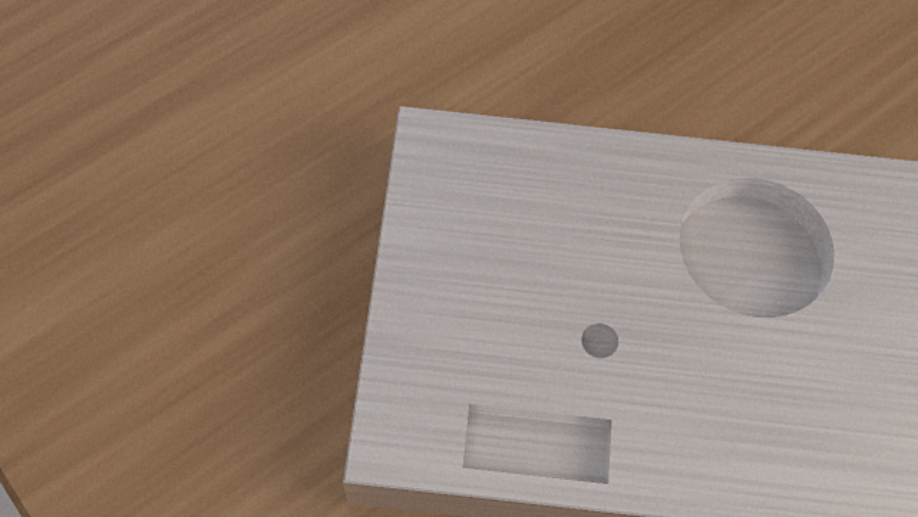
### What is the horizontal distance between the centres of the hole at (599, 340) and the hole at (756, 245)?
4.9 centimeters

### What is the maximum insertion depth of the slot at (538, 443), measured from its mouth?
0.6 centimeters

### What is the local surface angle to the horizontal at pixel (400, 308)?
0°

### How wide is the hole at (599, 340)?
0.9 centimeters

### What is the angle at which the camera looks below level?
65°

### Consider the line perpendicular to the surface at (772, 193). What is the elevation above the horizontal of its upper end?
0°

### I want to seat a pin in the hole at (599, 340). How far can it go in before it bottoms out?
0.9 centimeters

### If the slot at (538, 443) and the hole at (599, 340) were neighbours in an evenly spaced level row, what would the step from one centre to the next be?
3.0 centimeters

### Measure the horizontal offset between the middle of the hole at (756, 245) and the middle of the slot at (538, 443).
7.7 centimeters

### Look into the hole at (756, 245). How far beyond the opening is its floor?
1.1 centimeters

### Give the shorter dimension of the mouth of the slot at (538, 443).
1.6 centimeters

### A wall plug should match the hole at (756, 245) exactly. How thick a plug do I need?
3.9 centimeters

